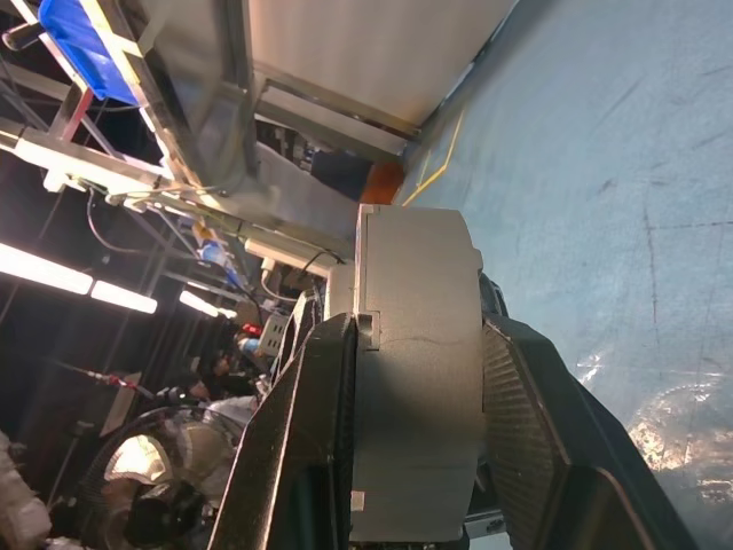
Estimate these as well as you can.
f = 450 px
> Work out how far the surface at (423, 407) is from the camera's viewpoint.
3.4 inches.
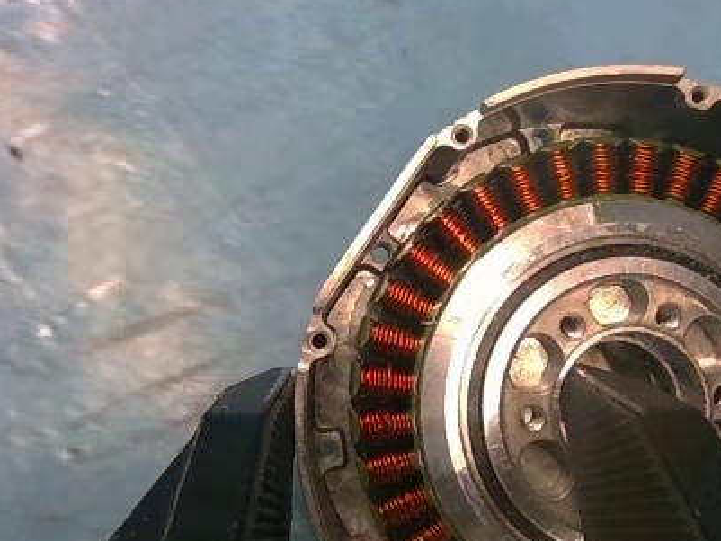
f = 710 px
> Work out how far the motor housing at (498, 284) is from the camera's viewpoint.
4.5 inches.
